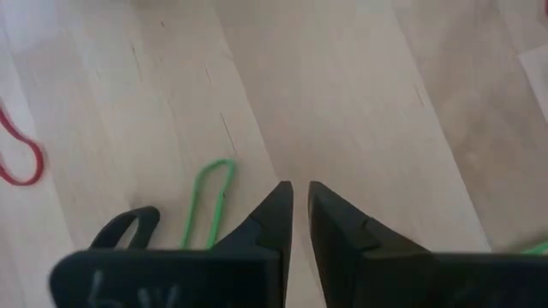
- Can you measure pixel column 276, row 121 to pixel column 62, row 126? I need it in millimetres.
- About 141 mm.
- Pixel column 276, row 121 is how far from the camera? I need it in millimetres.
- About 160 mm.
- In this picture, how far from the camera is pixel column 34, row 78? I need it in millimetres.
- About 183 mm.
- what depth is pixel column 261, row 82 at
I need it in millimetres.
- About 162 mm.
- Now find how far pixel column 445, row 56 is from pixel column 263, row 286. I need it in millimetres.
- About 161 mm.
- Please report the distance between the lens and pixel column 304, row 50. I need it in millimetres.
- About 159 mm.
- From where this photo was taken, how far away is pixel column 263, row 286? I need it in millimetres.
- About 36 mm.
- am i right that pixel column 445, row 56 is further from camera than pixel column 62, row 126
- No.
